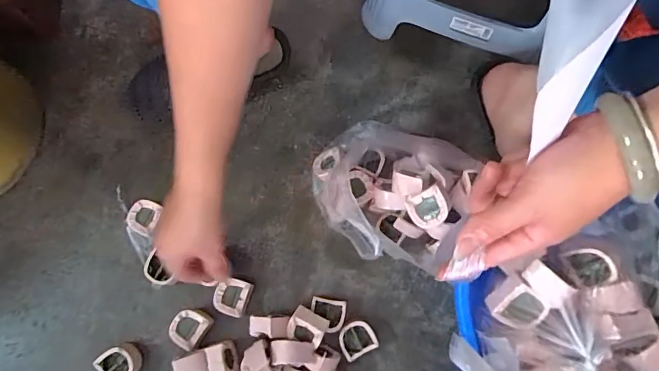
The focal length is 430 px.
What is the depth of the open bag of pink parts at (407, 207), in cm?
55.1
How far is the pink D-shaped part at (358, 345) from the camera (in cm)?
56.7
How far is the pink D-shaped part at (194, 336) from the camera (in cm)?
56.9
